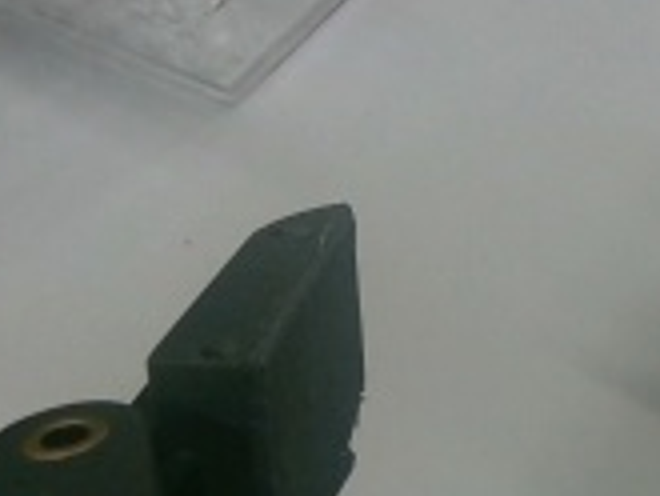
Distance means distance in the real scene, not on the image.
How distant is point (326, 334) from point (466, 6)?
9.03 inches

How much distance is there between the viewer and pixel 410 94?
0.905 ft

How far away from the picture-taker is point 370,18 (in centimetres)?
30.4

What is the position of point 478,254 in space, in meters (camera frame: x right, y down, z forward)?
(0.040, 0.002, 0.231)

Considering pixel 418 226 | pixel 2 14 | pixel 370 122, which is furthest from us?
pixel 2 14

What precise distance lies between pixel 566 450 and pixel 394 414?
0.042 m

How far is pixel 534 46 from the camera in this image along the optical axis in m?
0.275

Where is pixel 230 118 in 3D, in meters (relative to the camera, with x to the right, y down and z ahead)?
(-0.029, -0.041, 0.290)

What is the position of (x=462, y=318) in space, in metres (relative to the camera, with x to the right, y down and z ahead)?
(0.034, 0.018, 0.221)

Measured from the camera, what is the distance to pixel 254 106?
29.1 centimetres

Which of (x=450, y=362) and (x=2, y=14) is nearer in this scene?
(x=450, y=362)

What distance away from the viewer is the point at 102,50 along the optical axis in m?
0.329

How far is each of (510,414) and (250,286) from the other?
0.127 metres

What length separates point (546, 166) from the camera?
0.797ft

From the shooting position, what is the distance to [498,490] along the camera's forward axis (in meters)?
0.190

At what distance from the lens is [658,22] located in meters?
0.267

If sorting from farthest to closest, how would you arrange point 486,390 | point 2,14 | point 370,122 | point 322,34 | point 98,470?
point 2,14
point 322,34
point 370,122
point 486,390
point 98,470

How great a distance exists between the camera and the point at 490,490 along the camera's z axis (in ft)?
0.625

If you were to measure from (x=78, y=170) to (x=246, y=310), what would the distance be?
222mm

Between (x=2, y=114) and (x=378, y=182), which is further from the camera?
(x=2, y=114)

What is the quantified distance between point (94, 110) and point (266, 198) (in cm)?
7.8

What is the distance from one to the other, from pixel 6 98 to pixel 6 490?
0.275 m
